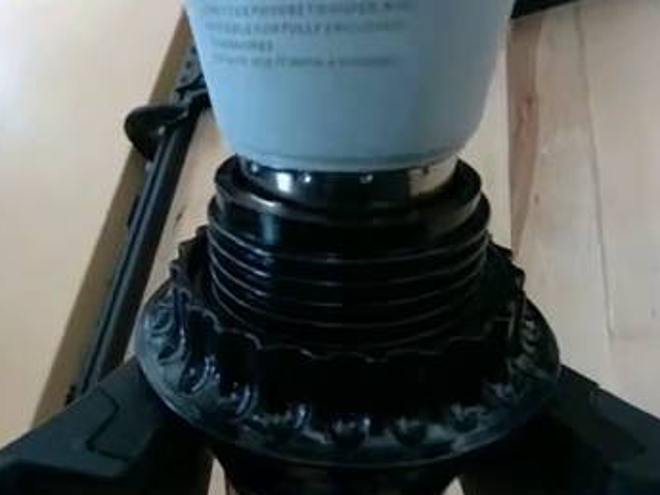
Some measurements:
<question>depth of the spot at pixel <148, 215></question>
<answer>21.1 inches</answer>
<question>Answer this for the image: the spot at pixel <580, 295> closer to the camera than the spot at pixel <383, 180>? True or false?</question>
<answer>false</answer>
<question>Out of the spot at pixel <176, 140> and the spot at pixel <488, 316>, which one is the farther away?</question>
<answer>the spot at pixel <176, 140></answer>
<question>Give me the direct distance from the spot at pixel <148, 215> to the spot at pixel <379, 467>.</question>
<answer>19.7 inches</answer>
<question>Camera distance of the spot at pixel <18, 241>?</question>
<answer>24.8 inches</answer>
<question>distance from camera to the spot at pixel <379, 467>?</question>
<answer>2.6 inches</answer>
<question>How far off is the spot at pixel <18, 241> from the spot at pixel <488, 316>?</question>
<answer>25.9 inches</answer>
